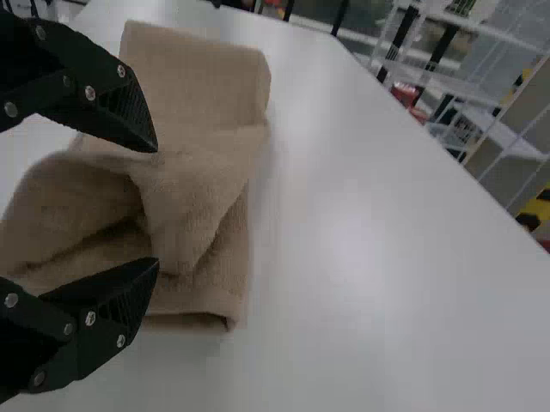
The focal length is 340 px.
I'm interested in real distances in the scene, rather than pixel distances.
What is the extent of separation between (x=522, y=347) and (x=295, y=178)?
0.834 feet

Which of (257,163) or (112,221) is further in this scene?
(257,163)

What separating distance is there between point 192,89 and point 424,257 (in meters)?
0.30

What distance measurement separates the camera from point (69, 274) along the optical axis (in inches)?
8.24

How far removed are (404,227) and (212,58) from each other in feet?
0.92

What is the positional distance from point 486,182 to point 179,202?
246.5cm

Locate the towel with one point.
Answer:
(198, 190)

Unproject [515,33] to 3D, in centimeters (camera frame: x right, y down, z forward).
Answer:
(134.5, -97.3, 191.1)

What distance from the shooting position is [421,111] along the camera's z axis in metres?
1.76

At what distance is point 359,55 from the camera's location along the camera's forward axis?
4.56 metres

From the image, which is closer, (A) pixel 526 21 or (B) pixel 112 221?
(B) pixel 112 221

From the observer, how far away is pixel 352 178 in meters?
0.41

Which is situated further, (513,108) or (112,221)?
(513,108)

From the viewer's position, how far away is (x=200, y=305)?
198 millimetres

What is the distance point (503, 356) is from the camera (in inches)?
10.31

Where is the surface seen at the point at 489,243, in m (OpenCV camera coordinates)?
(0.239, 0.045, 0.381)

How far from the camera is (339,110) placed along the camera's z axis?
22.16 inches

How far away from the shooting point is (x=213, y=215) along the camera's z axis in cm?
21.9
